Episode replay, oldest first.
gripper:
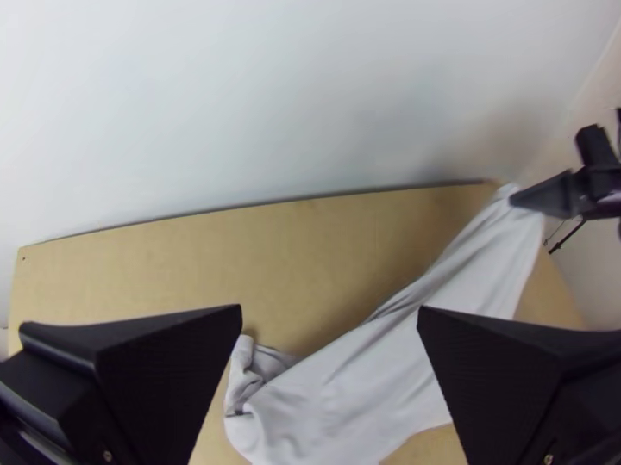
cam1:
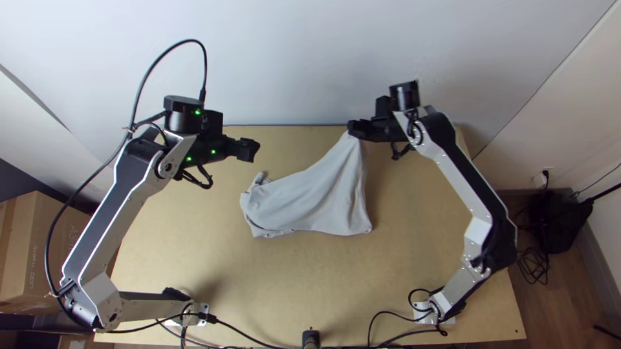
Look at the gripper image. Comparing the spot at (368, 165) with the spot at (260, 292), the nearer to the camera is the spot at (260, 292).
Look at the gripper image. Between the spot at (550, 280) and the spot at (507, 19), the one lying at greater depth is the spot at (550, 280).
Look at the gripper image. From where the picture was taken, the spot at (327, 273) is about 48 centimetres away.
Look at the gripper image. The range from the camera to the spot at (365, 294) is 46 centimetres.
